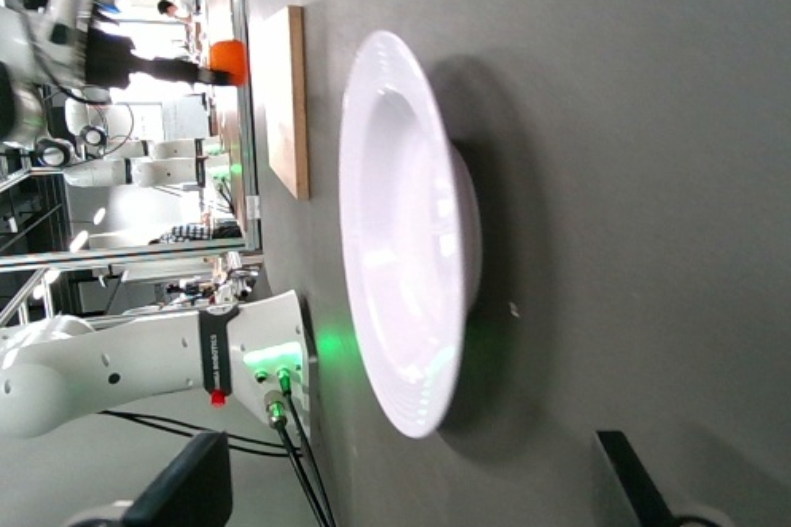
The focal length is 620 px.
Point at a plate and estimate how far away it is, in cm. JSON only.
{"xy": [403, 233], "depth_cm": 38.1}
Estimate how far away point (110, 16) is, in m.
0.60
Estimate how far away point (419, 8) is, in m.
0.36
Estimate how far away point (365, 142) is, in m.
0.39
